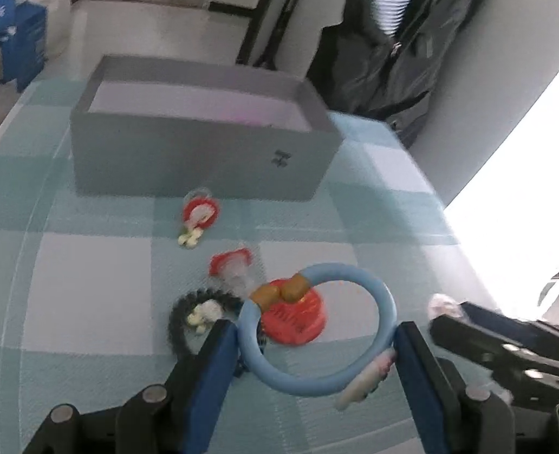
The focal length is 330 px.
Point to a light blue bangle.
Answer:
[383,305]

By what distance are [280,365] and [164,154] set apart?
0.141 m

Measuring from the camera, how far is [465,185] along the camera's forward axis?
0.427m

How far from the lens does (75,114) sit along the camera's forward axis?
154 mm

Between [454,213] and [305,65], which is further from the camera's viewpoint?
[305,65]

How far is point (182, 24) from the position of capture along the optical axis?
5.398 feet

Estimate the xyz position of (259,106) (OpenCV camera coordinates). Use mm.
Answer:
(-19, -108, 288)

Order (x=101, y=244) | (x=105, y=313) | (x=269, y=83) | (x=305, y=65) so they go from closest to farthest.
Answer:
1. (x=105, y=313)
2. (x=101, y=244)
3. (x=269, y=83)
4. (x=305, y=65)

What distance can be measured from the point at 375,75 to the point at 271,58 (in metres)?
1.148

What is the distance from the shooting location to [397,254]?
0.256 metres

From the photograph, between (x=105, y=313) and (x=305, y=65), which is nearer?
(x=105, y=313)

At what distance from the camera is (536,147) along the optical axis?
378 millimetres

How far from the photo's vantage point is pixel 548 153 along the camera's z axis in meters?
0.393

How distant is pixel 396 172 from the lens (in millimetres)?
345

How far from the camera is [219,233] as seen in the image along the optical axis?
0.215m

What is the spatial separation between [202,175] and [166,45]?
5.026 ft

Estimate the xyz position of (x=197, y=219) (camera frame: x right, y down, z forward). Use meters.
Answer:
(-0.052, -0.005, 0.205)

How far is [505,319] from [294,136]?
0.598 feet
